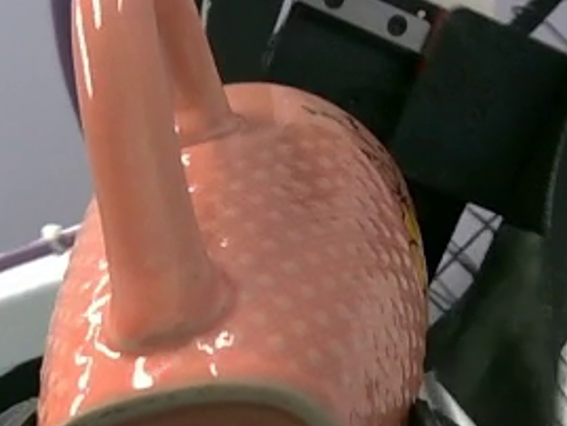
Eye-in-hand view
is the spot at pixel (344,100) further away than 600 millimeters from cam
no
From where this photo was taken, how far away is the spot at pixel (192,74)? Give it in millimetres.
152
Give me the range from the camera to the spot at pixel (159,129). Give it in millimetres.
124
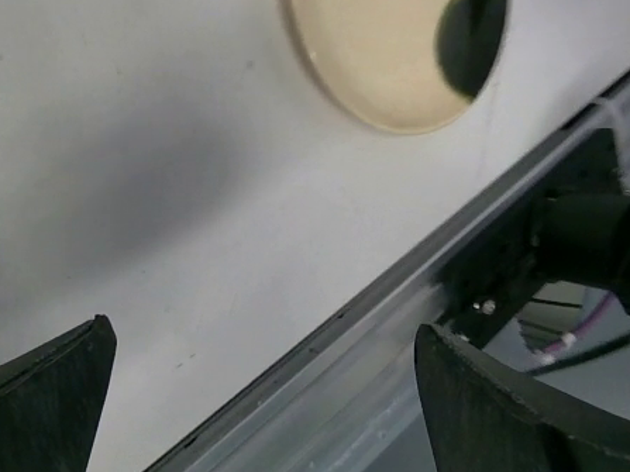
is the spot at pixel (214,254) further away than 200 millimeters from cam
yes
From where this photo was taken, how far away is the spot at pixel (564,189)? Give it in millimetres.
393
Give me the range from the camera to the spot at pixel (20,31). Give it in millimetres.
197
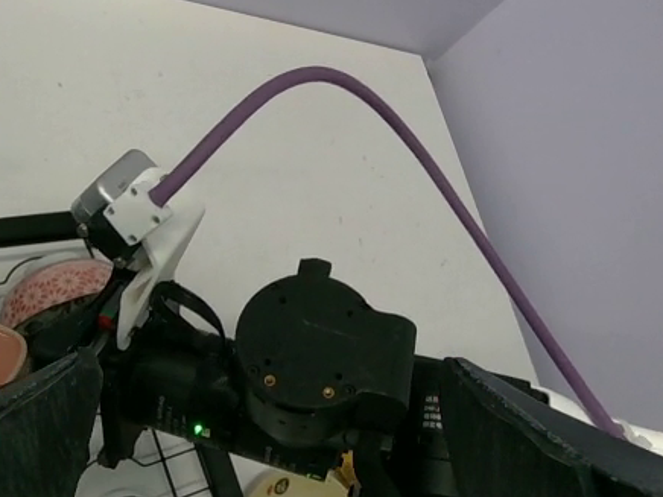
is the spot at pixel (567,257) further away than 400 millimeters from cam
yes
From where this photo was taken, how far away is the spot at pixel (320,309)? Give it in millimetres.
236
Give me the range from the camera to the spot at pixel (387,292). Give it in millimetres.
760
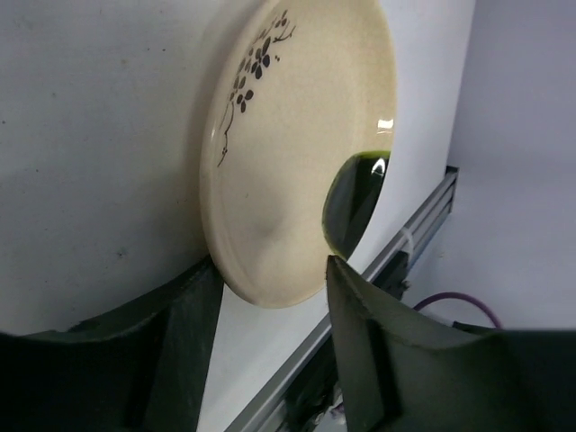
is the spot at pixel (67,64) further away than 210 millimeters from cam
no
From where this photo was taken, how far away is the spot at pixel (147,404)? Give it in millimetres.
70
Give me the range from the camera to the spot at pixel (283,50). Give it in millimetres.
142
